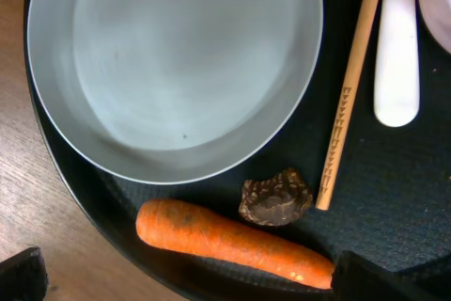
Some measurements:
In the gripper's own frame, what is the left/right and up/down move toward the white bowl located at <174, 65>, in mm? To line the gripper up with the white bowl located at <174, 65> in its own frame, it should move 11 mm left and 40 mm up.
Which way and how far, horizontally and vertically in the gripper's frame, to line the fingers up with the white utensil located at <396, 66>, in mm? The in-plane displacement from the gripper axis to the white utensil located at <396, 66> amounts to 115 mm right and 46 mm up.
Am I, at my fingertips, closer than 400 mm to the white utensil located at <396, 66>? Yep.
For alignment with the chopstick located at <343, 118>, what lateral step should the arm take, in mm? 89 mm right, roughly.
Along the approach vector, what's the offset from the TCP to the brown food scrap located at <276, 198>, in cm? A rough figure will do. I'd say 8 cm.
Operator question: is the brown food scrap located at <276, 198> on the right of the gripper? Yep.
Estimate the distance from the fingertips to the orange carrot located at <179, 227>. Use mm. 90 mm, roughly.
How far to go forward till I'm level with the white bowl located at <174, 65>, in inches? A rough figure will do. About 6 in along the axis.
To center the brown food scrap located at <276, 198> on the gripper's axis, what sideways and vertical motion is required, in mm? Move the gripper 50 mm right and 24 mm down.
